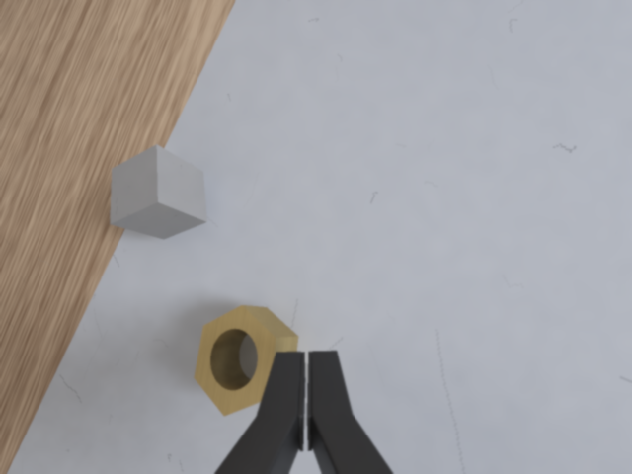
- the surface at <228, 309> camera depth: 166 mm
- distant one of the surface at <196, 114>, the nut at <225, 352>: The surface at <196, 114>
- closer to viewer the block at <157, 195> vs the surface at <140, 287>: The block at <157, 195>
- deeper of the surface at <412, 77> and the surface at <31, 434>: The surface at <31, 434>
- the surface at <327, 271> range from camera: 148 mm
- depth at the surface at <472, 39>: 147 mm
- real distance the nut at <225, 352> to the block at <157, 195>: 83 mm
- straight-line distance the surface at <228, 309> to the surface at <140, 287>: 69 mm
